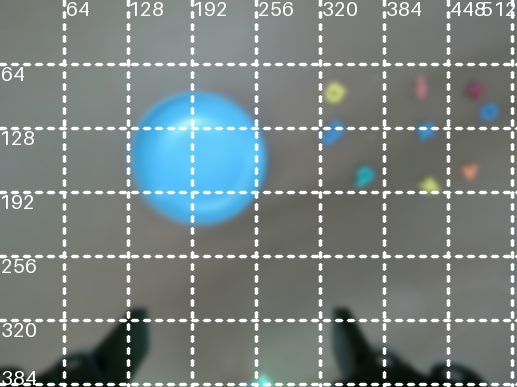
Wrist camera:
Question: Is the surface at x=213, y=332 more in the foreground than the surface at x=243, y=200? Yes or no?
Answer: No

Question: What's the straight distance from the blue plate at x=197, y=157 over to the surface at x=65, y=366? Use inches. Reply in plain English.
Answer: A string stretched from the blue plate at x=197, y=157 to the surface at x=65, y=366 would measure 15.7 inches.

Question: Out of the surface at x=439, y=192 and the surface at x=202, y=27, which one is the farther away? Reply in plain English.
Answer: Between the surface at x=439, y=192 and the surface at x=202, y=27, the one lying at greater depth is the surface at x=439, y=192.

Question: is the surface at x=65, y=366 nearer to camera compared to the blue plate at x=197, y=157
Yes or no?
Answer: Yes

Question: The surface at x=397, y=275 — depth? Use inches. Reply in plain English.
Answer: From where the picture was taken, the surface at x=397, y=275 is about 22.8 inches away.

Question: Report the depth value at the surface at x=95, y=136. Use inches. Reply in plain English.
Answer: The surface at x=95, y=136 is at a depth of 18.4 inches.

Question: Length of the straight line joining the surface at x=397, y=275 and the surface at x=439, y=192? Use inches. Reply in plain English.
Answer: distance from the surface at x=397, y=275 to the surface at x=439, y=192 is roughly 6.6 inches

